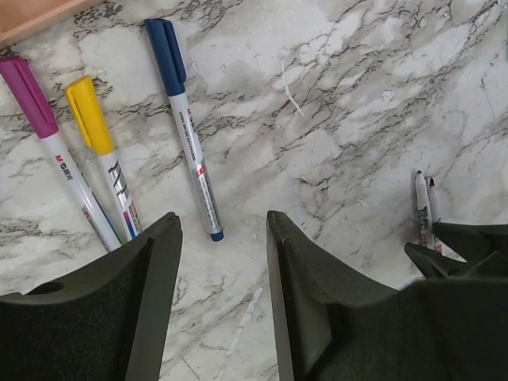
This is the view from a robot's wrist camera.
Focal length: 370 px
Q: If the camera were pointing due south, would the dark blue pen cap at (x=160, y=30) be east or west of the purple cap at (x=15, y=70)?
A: West.
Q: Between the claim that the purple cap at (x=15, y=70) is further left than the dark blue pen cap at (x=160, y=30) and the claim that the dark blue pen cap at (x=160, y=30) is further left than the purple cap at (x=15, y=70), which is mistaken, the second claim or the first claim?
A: The second claim.
